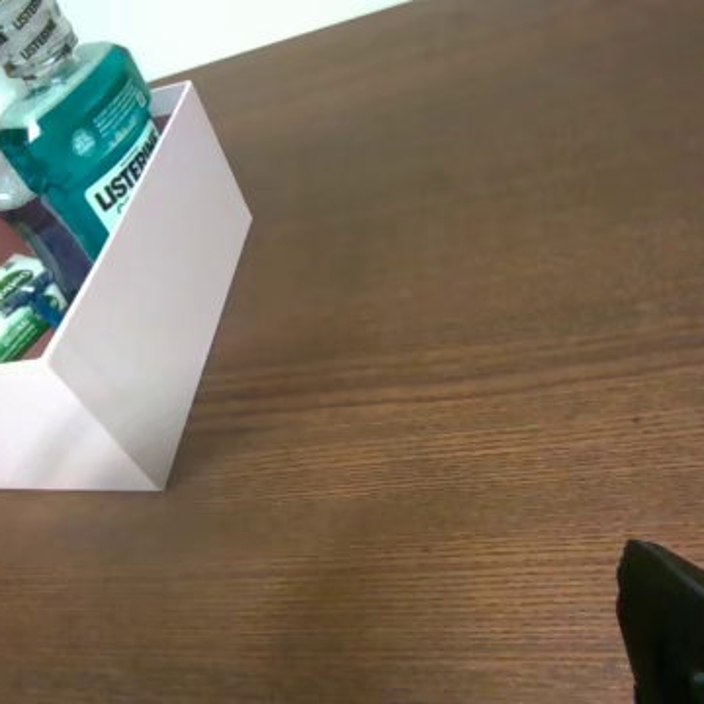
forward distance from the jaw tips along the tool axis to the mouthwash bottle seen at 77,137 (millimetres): 207
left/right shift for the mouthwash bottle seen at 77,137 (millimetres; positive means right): -88
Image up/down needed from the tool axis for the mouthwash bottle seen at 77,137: up
